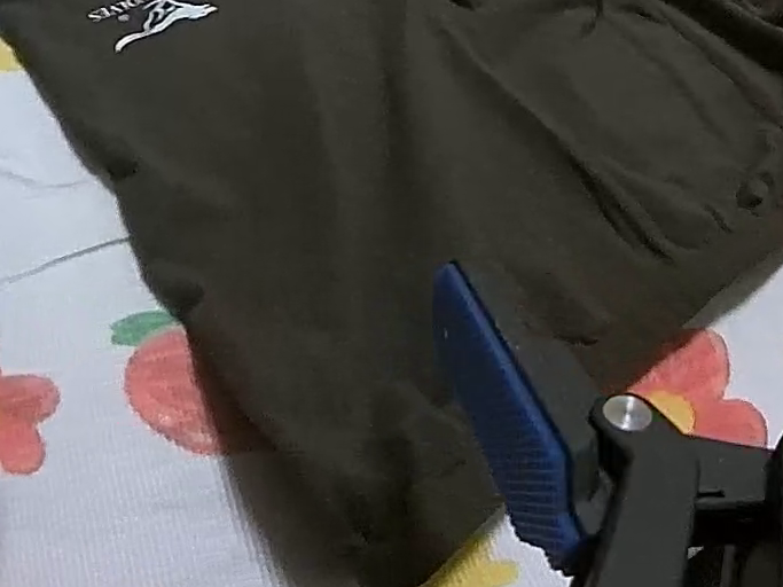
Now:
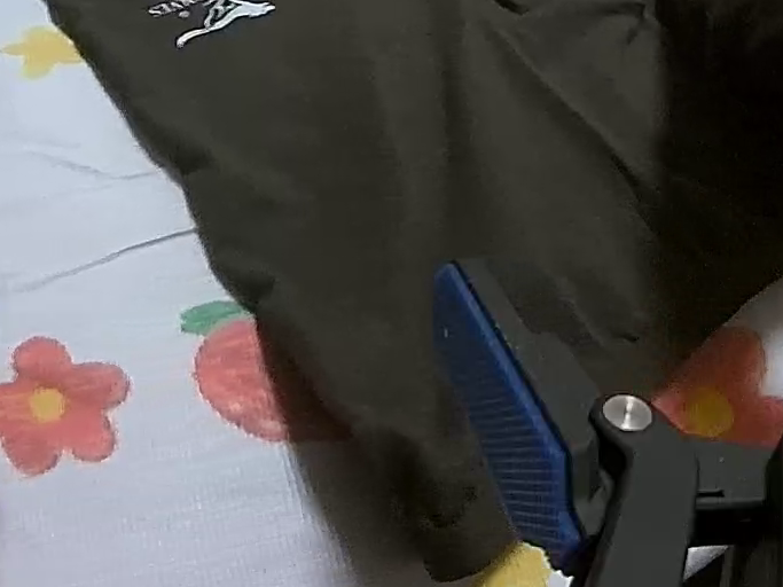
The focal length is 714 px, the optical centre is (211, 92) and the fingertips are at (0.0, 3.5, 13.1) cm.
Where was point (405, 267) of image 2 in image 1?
[344, 273]
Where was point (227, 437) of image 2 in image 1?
[156, 450]
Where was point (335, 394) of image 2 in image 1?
[261, 407]
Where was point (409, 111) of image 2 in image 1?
[351, 112]
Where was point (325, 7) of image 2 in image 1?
[268, 7]
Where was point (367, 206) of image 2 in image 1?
[302, 212]
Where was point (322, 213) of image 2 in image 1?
[255, 220]
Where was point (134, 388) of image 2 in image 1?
[64, 400]
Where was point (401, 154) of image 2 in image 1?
[340, 156]
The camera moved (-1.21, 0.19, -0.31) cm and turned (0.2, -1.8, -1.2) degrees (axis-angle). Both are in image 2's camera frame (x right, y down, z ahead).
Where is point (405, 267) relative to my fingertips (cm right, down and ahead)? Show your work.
In image 1: (344, 273)
Lens distortion: too large to triangulate
Depth: about 16.3 cm
Right of the camera: about 4.6 cm
Down from the camera: about 4.2 cm
Offset = (right, down, depth) - fingertips = (4.6, 4.2, 16.3) - (0.0, 3.5, 13.1) = (4.6, 0.7, 3.2) cm
Between the fingers? no
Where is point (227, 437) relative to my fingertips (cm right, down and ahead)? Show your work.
In image 1: (156, 450)
Lens distortion: too large to triangulate
Depth: about 13.8 cm
Right of the camera: about 0.3 cm
Down from the camera: about 7.3 cm
Offset = (right, down, depth) - fingertips = (0.3, 7.3, 13.8) - (0.0, 3.5, 13.1) = (0.3, 3.8, 0.7) cm
Between the fingers? no
